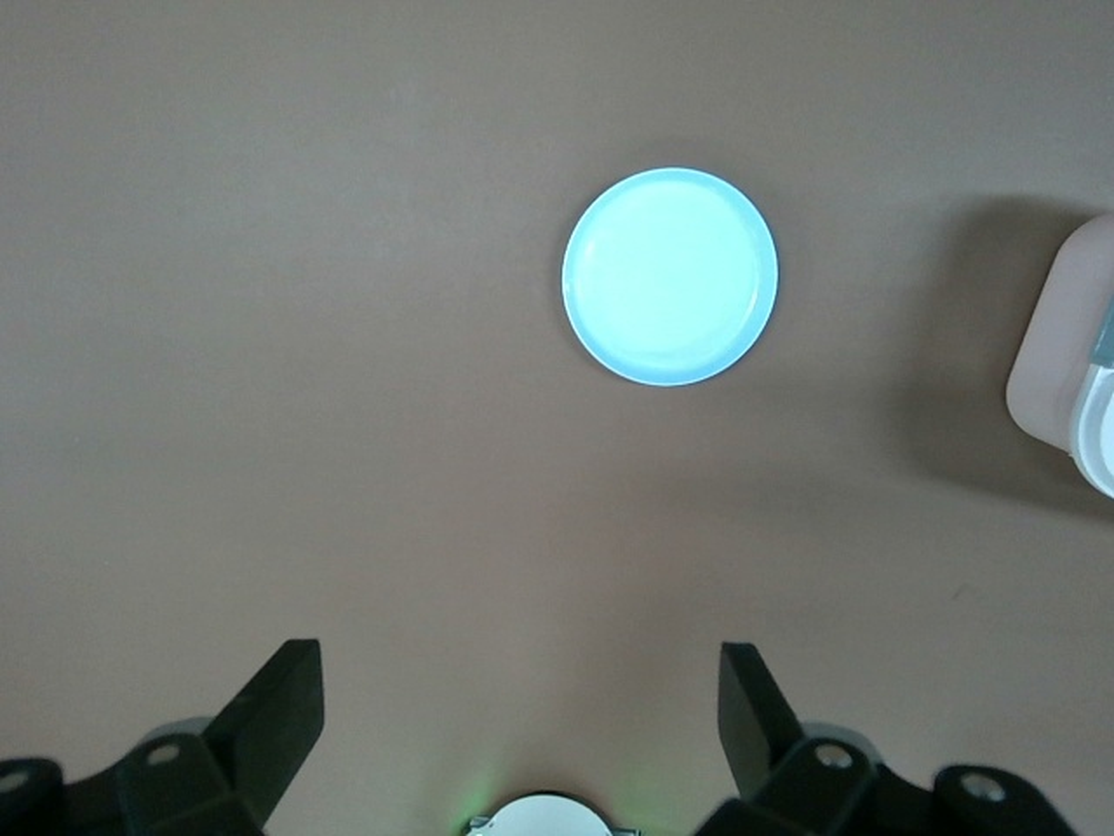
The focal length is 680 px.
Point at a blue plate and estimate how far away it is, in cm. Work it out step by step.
Location: (671, 256)
Endpoints: (592, 354), (747, 199)
Size in pixels = √((747 − 592)² + (354 − 199)²) = 219 px
Physical size ≈ 18.6 cm
Distance = focal length × physical size ÷ size in pixels = 680 × 18.6 ÷ 219 = 57.8 cm
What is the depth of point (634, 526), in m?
0.654
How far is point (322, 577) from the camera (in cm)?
68.7
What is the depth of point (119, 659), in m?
0.723
